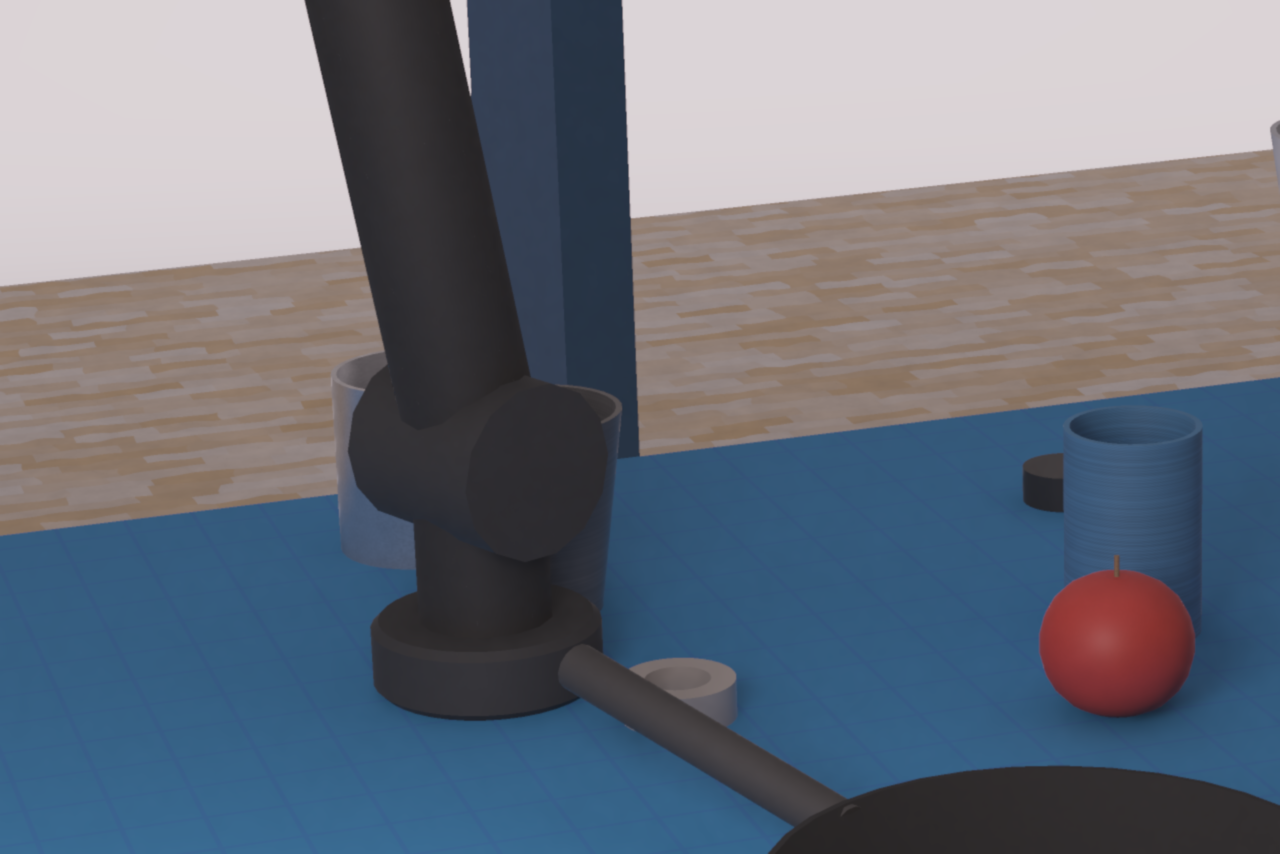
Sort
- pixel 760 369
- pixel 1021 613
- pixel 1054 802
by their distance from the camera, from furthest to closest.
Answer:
1. pixel 760 369
2. pixel 1021 613
3. pixel 1054 802

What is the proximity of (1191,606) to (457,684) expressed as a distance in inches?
14.50

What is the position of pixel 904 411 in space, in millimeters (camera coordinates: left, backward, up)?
(-367, -5616, 21)

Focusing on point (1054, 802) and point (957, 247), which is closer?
point (1054, 802)

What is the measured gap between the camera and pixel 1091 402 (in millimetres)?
2404

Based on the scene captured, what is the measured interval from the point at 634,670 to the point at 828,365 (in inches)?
154.31

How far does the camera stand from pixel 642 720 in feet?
5.829

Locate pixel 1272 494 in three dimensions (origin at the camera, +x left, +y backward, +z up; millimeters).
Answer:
(-347, -2225, -37)

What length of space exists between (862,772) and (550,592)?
0.198 metres

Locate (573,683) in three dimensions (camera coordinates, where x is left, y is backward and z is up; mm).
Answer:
(30, -1806, -114)

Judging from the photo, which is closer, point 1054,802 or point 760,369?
point 1054,802

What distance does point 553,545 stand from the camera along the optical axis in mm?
1936

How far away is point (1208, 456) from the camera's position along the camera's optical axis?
2.295 metres

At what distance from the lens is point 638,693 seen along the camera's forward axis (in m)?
1.782

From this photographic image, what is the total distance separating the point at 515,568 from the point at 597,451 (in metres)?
0.069

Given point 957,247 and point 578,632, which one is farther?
point 957,247

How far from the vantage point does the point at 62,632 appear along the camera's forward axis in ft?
6.828

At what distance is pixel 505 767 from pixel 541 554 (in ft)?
0.365

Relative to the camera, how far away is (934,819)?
1.724 meters

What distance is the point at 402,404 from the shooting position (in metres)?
1.926

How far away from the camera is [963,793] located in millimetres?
1731

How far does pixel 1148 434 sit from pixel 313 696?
437mm

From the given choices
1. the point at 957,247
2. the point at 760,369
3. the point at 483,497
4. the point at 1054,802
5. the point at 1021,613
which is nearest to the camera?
the point at 1054,802
